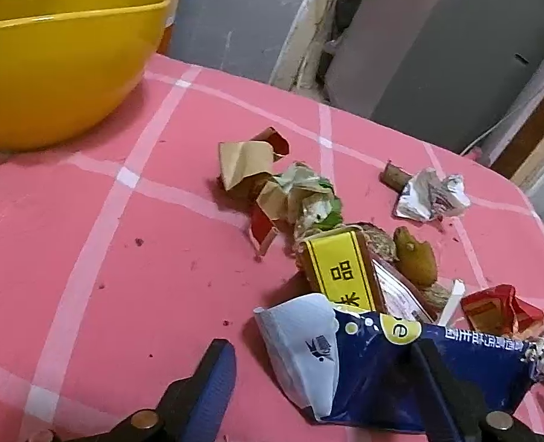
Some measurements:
Which is at less depth: the spot at (x=132, y=291) or the spot at (x=409, y=72)?
spot at (x=132, y=291)
If I drew a straight line from the spot at (x=409, y=72) to the spot at (x=276, y=313), how long would it be? Report lengths in centimeters. Leave out the unit.
106.8
Depth-wise, which is further back, the spot at (x=66, y=396) or the spot at (x=280, y=384)?
spot at (x=280, y=384)
Answer this for the image: the spot at (x=62, y=228) closer to the camera than the spot at (x=77, y=413)? Return a boolean.
false
In the actual world, the spot at (x=280, y=384) is how far from the spot at (x=132, y=291)? Report lengths in centimeters. Leave out the unit.
6.0
how far is it the spot at (x=77, y=413) to the spot at (x=66, y=396)
Report lengths in centimeters. Leave out the unit.
0.6
For this image, determine the depth of the spot at (x=276, y=313). Report lengths in centimeters. Leave out the unit.
11.3
